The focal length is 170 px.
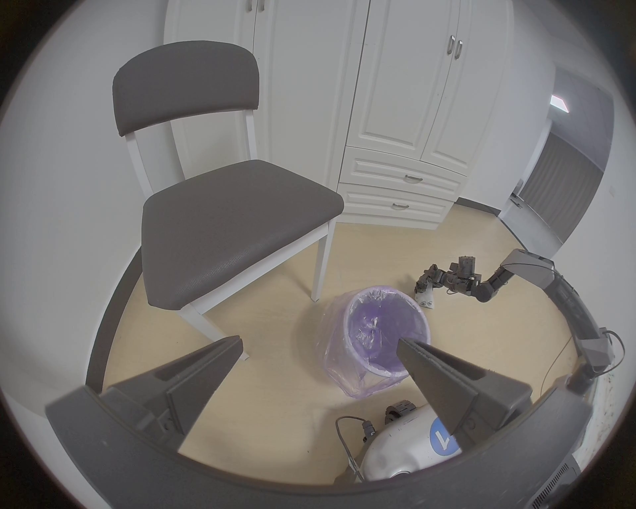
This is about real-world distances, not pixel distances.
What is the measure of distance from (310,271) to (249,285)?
0.27 metres

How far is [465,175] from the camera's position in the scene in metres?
0.77

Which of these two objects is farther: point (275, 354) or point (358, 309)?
point (275, 354)

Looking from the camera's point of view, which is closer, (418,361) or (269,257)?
(418,361)

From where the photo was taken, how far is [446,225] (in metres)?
1.19

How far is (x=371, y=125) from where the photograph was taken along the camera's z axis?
1.999ft

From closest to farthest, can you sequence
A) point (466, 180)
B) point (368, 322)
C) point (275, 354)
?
point (368, 322) → point (275, 354) → point (466, 180)

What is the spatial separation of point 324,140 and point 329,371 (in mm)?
828

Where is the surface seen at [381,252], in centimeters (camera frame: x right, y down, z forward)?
(34.4, -1.7, 89.0)

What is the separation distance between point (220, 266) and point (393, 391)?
0.63 metres

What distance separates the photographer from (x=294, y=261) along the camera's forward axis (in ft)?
2.60

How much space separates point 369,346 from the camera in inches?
17.34

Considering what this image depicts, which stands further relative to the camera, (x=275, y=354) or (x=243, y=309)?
(x=243, y=309)

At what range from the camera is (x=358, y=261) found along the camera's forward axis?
0.83 metres

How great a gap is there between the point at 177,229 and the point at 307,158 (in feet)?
2.14

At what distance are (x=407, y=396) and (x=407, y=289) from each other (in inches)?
17.92

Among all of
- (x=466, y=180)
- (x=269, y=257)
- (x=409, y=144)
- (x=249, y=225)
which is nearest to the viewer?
(x=249, y=225)

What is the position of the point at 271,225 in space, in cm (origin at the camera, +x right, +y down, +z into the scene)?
(-7.3, -4.8, 26.5)

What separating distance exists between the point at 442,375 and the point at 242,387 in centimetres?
59.4

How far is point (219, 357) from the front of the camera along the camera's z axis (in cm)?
6.8

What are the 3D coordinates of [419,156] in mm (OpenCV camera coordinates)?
(512, -498, 708)

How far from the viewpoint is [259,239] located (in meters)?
0.24

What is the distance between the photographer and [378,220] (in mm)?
1033
